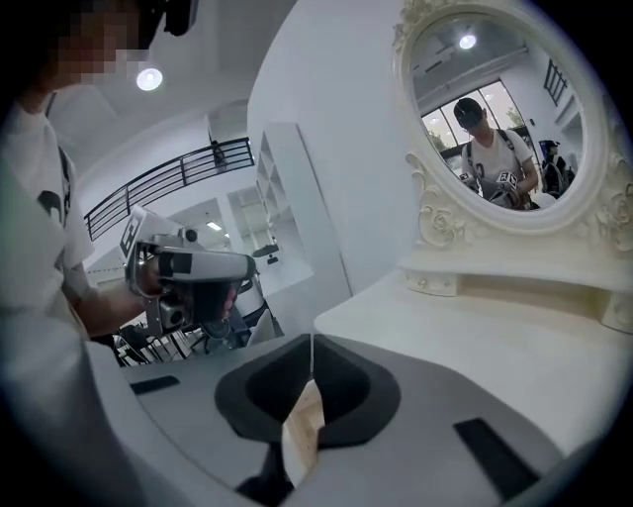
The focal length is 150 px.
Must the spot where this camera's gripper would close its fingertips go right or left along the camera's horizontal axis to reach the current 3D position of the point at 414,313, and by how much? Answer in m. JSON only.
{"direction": "right", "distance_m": 0.263}

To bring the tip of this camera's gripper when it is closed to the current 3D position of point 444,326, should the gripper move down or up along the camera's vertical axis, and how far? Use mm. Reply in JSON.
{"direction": "down", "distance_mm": 95}

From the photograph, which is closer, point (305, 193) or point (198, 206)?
point (305, 193)

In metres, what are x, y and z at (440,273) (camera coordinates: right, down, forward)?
(0.327, 0.041, 0.319)

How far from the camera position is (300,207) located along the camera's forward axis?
0.949 meters

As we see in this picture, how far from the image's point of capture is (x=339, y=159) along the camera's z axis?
722 mm

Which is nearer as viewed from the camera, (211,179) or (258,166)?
(258,166)

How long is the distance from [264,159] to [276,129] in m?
0.269

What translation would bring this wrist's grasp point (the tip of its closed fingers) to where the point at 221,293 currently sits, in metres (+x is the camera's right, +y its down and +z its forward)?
(-0.098, -0.013, 0.044)

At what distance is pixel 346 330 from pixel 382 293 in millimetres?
197

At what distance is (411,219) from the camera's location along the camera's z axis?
0.499m

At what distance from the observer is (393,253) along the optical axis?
0.646 m

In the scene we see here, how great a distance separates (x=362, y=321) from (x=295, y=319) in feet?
2.247

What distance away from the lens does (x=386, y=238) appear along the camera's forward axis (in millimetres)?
654

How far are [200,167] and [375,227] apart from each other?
3241mm

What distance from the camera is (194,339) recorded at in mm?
1904

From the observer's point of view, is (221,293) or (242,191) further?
(242,191)

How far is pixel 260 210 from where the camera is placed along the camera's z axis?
3294 mm

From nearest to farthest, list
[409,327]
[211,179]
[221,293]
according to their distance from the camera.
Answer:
[221,293] < [409,327] < [211,179]

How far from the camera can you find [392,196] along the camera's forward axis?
54.2cm

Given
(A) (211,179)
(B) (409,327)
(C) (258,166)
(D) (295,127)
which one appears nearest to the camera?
(B) (409,327)

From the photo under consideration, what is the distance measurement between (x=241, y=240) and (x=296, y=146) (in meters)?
2.071

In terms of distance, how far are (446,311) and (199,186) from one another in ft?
10.978

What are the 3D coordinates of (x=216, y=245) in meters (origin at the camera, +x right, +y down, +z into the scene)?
(-2.291, -0.304, 3.119)

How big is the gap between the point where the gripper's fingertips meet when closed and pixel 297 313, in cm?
93.0

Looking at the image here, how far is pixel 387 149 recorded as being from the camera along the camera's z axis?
0.462 m

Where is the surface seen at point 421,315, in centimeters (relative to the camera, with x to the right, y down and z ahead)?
(26.5, 14.1, 31.0)
